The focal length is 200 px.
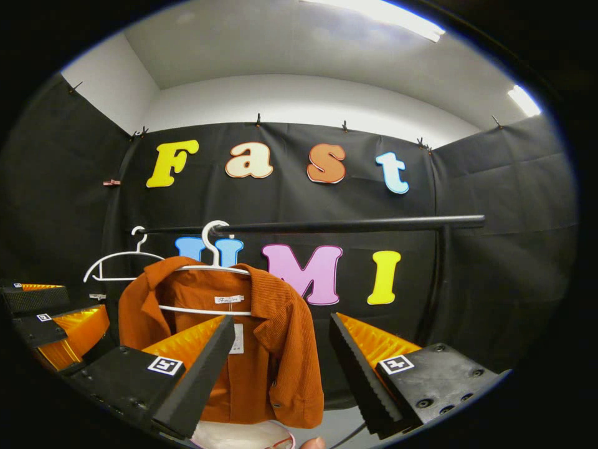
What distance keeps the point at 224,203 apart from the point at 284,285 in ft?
1.987

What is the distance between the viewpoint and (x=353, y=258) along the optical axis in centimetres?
84.3

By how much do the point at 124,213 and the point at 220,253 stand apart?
0.607 meters

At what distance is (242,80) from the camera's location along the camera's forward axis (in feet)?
4.689

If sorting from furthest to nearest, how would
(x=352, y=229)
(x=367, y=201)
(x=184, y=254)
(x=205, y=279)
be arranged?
(x=367, y=201) > (x=184, y=254) > (x=205, y=279) > (x=352, y=229)

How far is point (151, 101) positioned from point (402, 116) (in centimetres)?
250.8

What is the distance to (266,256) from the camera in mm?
787

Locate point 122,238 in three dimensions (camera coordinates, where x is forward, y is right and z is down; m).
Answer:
(0.709, -0.884, 0.074)

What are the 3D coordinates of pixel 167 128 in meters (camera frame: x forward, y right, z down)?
(0.951, -0.840, -0.727)

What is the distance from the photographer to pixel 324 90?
146.2cm

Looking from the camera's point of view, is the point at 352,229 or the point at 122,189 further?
the point at 122,189

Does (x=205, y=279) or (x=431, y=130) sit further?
(x=431, y=130)

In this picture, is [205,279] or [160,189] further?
[160,189]

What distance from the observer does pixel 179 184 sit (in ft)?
2.681

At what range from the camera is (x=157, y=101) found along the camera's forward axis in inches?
48.25

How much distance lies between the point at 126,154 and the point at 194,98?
38.77 inches

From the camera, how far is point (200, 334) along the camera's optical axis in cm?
9.9

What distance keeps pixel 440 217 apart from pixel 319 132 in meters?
0.980

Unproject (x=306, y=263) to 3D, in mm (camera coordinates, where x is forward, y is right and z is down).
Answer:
(816, 31, 183)

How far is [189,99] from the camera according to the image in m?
1.279

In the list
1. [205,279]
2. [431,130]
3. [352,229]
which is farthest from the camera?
[431,130]

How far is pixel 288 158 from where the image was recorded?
3.050 feet

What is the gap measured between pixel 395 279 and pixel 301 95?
1.719 meters
